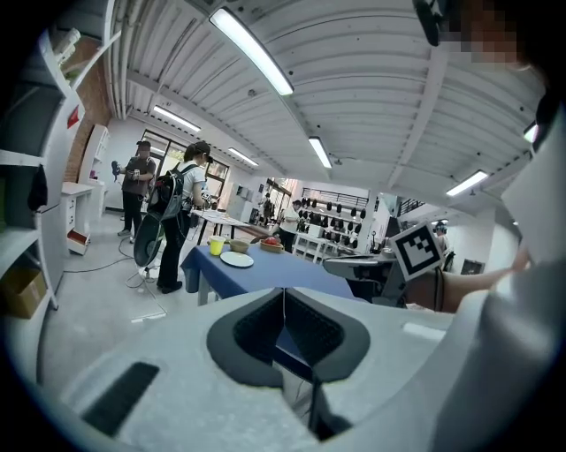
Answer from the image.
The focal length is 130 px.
The spot at pixel column 270, row 161 is at a depth of 14.7 feet.
Measured in 3D, the distance from the spot at pixel column 221, row 114 to the spot at pixel column 212, row 186 is 10.3 feet.
From the lens, the spot at pixel column 212, row 186 is about 16.2 feet away.
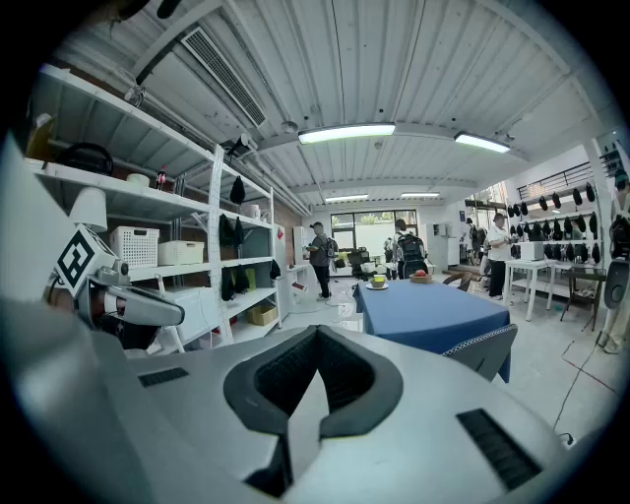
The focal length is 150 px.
The spot at pixel column 290, row 215 is at a depth of 15.3 feet.
Measured in 3D, the distance from the spot at pixel column 356, row 154 to the spot at pixel column 444, row 249 is 15.6 feet.
From the lens, the spot at pixel column 444, row 249 is about 15.0 feet away.
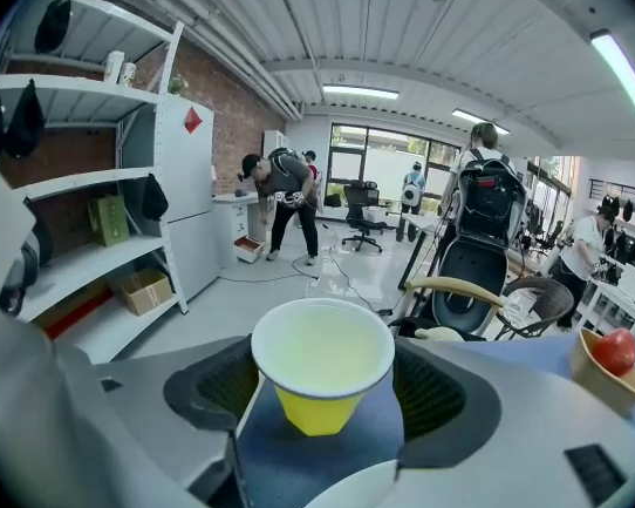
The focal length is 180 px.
The spot at pixel column 211, row 266 is at a depth of 5.0 feet.
Measured in 3D, the distance from the spot at pixel column 282, row 173 to the spot at pixel column 258, row 246 is 3.1 feet.
From the lens, the spot at pixel column 377, row 115 is about 11.2 feet away.
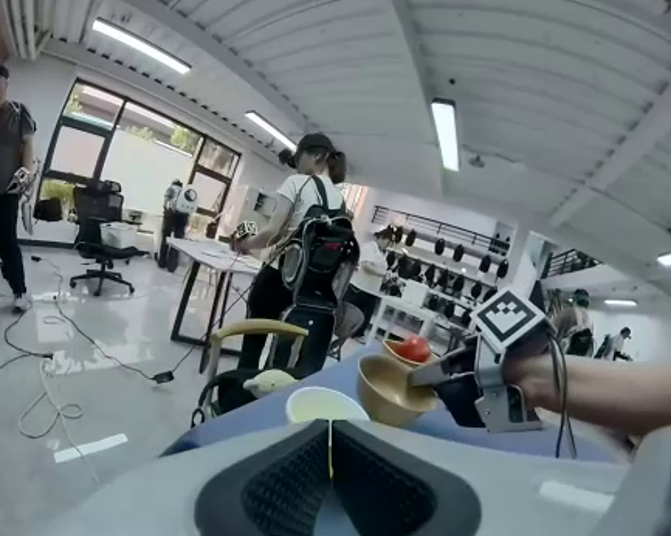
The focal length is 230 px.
The spot at pixel column 442, row 305 is at a depth of 11.3 feet.
Measured in 3D, the distance from the spot at pixel column 219, row 147 to the spot at pixel column 536, row 199 is 18.9 feet.
From the lens, the spot at pixel column 536, row 199 is about 9.6 feet away.
